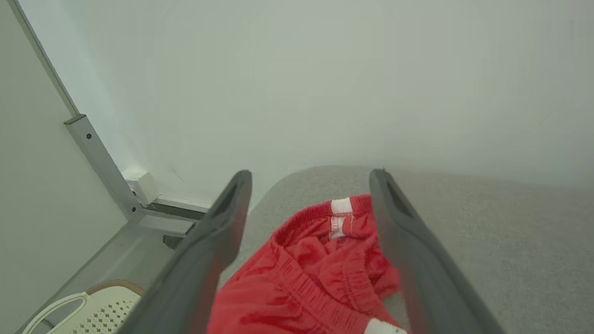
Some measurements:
How far from the camera would you say pixel (513, 27) is? Tell me briefly. -> 336 mm, roughly.
Is pixel (65, 164) less than 1000 mm away from where the picture was taken? -> yes
is the camera less than 200 mm away from pixel (42, 142) -> no
What's the depth of pixel (560, 67) in this frame? Tell me briefly. -> Its depth is about 335 mm.
In this picture, how far from the camera is pixel (248, 139)? Tell me briefly. -> Depth: 578 mm.
camera to pixel (8, 208) distance pls
Tell me briefly. -> The camera is 547 mm from pixel (8, 208).
